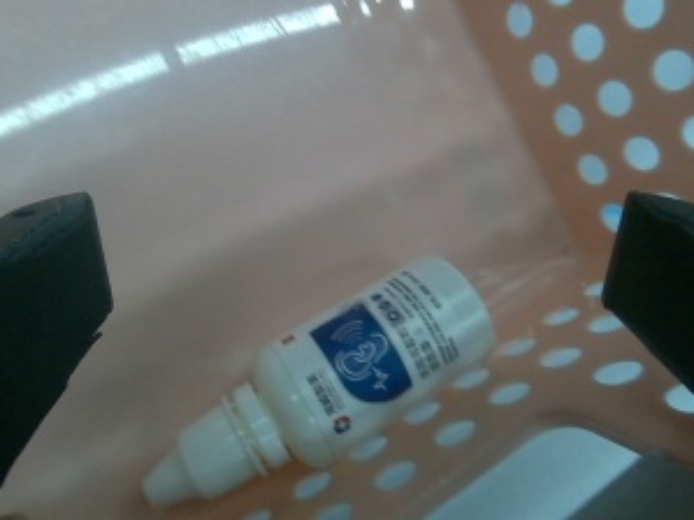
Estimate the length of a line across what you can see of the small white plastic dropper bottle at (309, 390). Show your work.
True size: about 2.8 cm
Opposite edges: (276, 339), (347, 448)
Apparent size = sqrt((347 - 276)^2 + (448 - 339)^2) = 130 px
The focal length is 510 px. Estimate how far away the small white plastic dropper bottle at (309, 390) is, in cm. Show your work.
Distance from the camera = focal length * true size / apparent size = 510 * 2.8 / 130 = 11.0 cm
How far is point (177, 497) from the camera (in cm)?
10.9
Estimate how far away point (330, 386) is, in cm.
10.5
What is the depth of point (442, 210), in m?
0.15
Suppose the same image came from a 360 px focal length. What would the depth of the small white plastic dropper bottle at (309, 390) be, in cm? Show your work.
Distance from the camera = focal length * true size / apparent size = 360 * 2.8 / 130 = 7.8 cm
